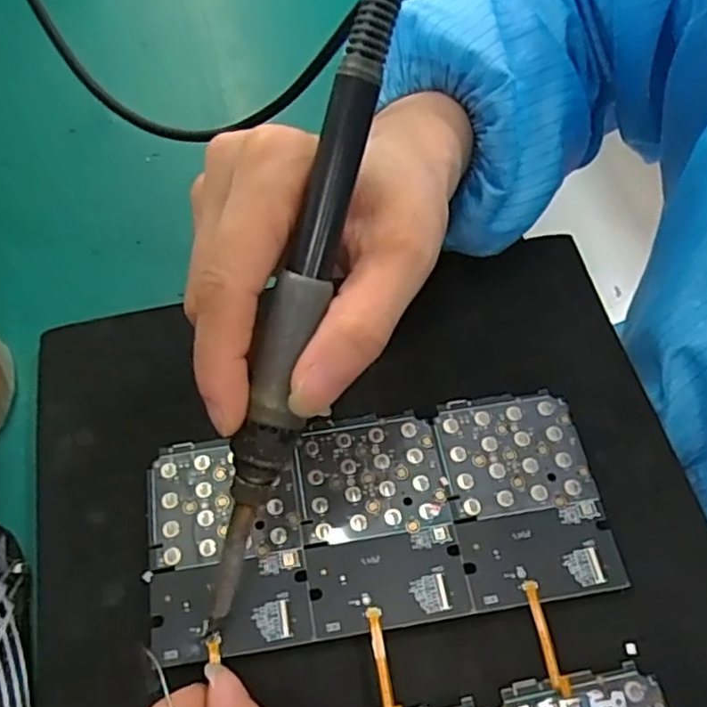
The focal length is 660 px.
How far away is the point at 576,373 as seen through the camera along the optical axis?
285 millimetres

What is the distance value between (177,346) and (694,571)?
22.0cm

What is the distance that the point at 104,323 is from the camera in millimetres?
292

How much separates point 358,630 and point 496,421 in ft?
0.314

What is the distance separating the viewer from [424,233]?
0.655 ft

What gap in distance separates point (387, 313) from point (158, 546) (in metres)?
0.125

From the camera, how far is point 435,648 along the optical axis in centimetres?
22.4

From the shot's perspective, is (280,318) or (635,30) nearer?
(280,318)

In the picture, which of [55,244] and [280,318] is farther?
[55,244]

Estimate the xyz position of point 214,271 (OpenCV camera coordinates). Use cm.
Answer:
(-3.8, -2.2, 18.1)

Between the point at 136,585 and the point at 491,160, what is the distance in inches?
8.16

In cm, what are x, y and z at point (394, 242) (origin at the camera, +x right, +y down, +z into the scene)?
(1.2, -3.2, 19.4)

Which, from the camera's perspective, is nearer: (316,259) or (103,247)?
(316,259)

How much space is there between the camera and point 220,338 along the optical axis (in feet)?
0.602

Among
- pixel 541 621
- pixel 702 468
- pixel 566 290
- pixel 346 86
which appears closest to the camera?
pixel 346 86

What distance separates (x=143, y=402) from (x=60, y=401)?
3.4 cm

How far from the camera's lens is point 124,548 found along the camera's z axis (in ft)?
0.788

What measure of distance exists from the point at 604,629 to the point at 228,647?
130 mm

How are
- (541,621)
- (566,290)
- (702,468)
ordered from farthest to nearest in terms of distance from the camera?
(566,290) → (702,468) → (541,621)

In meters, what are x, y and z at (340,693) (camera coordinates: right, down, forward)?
(-0.004, 0.114, 0.216)

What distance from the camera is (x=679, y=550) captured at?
9.35 inches

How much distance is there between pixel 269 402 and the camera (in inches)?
7.55

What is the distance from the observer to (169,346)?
0.287m
